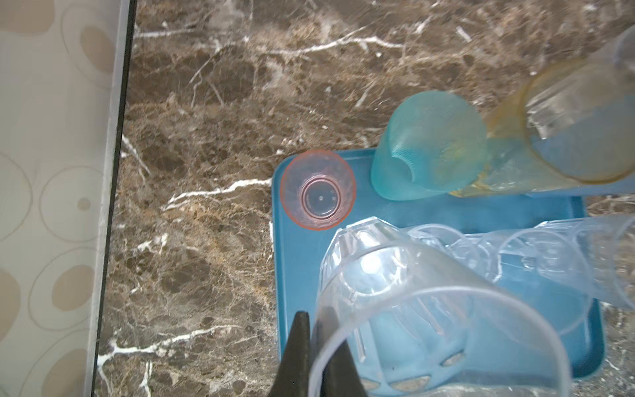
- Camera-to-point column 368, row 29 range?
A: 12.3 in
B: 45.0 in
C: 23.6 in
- A: 12.3 in
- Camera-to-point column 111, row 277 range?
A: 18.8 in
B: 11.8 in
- B: 11.8 in
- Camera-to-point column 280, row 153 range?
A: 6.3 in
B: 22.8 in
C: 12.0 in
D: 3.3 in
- C: 12.0 in
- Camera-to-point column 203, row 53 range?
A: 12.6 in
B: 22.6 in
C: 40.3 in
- A: 12.6 in
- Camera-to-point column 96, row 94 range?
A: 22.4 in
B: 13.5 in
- B: 13.5 in
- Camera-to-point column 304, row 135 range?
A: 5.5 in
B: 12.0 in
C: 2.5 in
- B: 12.0 in
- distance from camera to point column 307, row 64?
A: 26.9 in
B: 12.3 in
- B: 12.3 in
